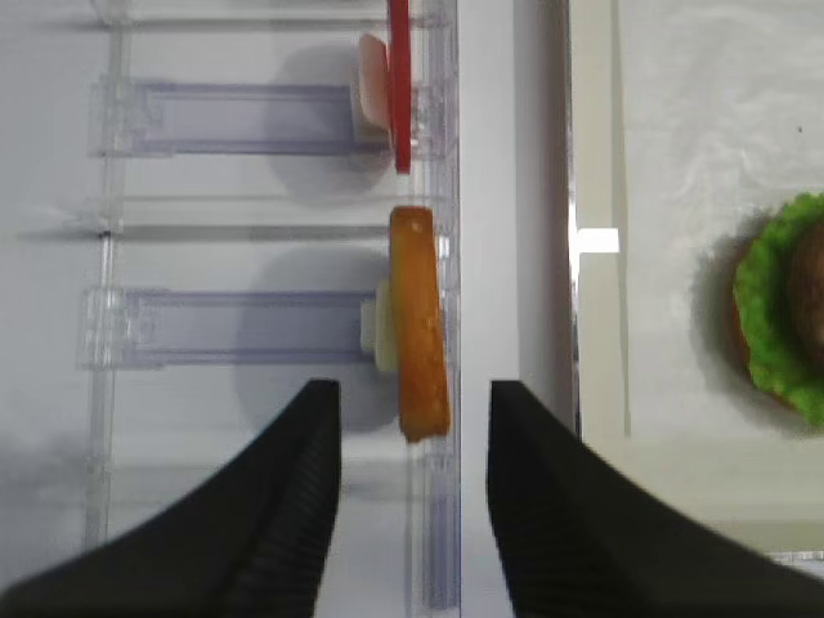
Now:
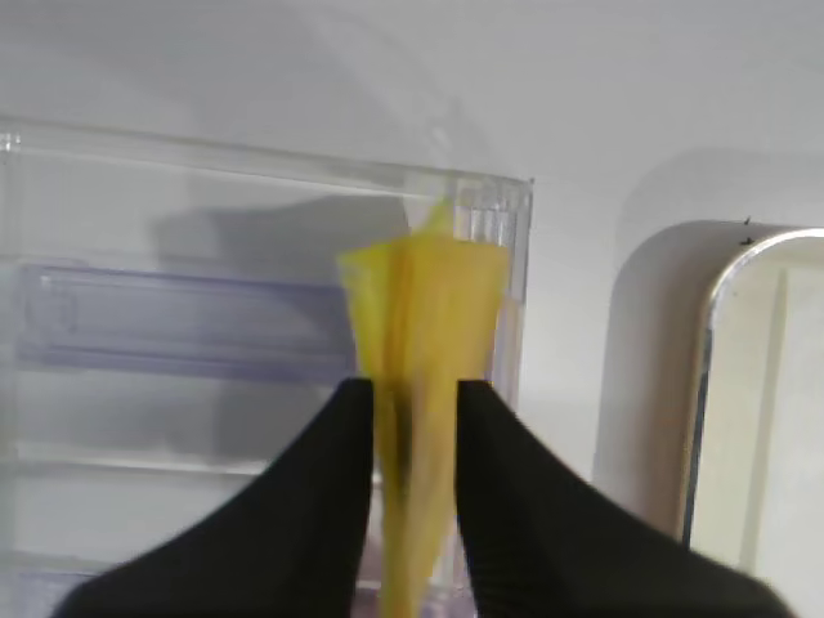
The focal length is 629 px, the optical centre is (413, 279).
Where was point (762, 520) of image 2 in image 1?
[623, 24]
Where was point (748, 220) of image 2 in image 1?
out of view
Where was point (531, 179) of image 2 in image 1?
out of view
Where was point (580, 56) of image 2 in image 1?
out of view
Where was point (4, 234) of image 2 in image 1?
out of view
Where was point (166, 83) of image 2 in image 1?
out of view
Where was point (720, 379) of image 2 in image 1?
out of view
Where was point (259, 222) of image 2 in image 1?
out of view
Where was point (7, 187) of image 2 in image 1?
out of view
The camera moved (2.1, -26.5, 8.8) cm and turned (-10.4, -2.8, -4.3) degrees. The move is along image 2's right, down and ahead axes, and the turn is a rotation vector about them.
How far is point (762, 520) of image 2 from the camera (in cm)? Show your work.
Same point in image 1: (623, 24)
Lens distortion: small
Corrected for the turn = (623, 24) rotated by (10.4, 2.8, 4.3) degrees = (706, -107)
Shift in y = -107 - 520 = -627 px
Pixels from centre = -107 - 279 = -386 px
Depth = (focal length * move down - pixels from centre * move ahead) / shift = (629 * (-26.5) - (-386) * 8.8) / (-627) = (-16668.5 - (-3396.8)) / (-627) = -13271.7 / (-627) = 21.2 cm
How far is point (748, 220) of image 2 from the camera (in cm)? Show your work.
Same point in image 1: out of view, so can't triangulate
Depth by eye: about 20.5 cm
